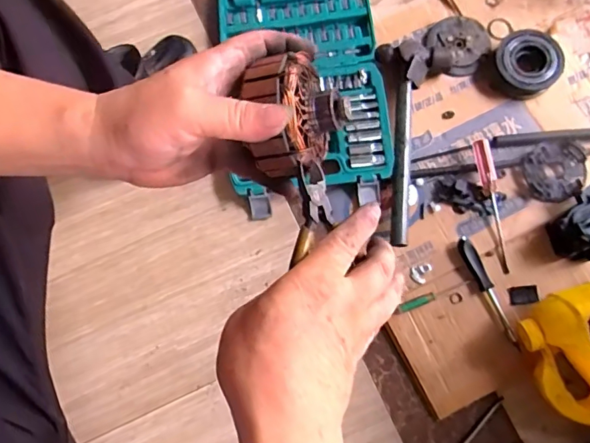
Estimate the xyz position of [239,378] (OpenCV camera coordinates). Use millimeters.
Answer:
(-28, 78, 236)

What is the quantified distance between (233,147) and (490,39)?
64.5 centimetres

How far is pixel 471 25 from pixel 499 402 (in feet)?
1.965

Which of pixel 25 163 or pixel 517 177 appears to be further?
pixel 517 177

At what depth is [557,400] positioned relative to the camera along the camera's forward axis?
2.038 ft

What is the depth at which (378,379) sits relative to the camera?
696mm

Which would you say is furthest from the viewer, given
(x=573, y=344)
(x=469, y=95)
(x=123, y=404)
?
(x=469, y=95)

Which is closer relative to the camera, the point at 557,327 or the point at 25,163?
the point at 25,163

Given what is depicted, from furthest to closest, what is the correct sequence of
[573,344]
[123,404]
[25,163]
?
1. [123,404]
2. [573,344]
3. [25,163]

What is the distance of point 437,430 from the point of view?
0.677m

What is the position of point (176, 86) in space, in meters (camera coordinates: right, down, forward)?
(-0.065, -0.074, 0.261)

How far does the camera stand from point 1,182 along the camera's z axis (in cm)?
37.7

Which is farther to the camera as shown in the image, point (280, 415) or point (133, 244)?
point (133, 244)

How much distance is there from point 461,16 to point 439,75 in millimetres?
115

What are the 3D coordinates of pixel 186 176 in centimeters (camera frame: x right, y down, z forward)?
(-7.3, -3.0, 31.7)

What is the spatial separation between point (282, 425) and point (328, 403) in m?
0.029

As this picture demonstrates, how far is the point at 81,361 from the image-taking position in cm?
71.0

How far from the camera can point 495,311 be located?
687 mm

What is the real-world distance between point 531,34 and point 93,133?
75.1 centimetres

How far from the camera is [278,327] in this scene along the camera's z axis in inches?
9.57

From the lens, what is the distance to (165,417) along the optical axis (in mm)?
689

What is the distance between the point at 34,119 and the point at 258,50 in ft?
0.458

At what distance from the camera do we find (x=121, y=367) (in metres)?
0.704
